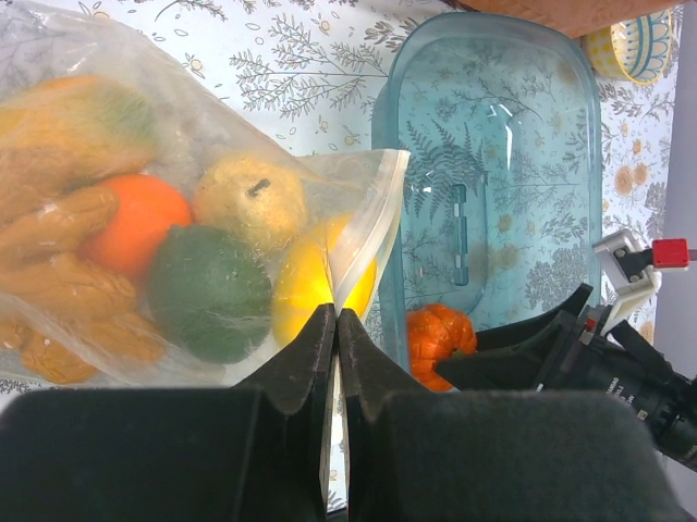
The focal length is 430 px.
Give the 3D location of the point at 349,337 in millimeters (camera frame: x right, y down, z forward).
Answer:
(2, 19, 109)

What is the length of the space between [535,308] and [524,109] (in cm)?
23.2

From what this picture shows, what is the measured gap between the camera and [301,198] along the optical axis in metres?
0.25

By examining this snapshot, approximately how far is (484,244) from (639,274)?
184mm

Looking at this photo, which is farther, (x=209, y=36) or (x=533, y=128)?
(x=533, y=128)

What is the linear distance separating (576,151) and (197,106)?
45.4 centimetres

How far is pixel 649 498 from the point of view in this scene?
0.094 ft

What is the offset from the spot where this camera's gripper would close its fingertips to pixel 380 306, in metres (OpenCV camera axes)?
(0.039, 0.021, 0.252)

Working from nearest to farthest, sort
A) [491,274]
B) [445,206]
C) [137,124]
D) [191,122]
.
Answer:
[137,124] → [191,122] → [445,206] → [491,274]

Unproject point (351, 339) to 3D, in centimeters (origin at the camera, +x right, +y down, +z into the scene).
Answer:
(0.3, 1.9, 10.8)

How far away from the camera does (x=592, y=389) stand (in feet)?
0.97

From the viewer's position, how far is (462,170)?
1.445 feet

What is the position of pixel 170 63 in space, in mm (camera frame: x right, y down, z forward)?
(-120, -143, 299)

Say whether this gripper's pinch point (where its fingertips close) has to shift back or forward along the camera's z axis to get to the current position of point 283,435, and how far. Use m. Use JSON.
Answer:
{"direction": "back", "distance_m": 0.105}

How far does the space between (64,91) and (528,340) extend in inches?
13.40

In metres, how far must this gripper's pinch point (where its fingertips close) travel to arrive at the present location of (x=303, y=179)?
0.13

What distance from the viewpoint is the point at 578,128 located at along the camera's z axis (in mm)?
524

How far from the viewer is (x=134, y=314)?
0.23 metres

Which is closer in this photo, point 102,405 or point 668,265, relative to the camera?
point 102,405

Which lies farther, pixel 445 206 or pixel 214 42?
pixel 445 206

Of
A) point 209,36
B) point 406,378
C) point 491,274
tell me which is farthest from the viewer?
point 491,274

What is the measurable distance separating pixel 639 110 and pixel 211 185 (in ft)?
2.01

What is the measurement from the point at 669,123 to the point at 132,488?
79.9 centimetres

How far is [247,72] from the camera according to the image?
1.092 feet

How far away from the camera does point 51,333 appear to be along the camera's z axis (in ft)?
0.73

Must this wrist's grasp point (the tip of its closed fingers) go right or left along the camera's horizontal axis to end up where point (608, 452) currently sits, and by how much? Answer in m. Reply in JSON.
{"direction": "right", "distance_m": 0.021}

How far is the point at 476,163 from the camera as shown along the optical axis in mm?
450
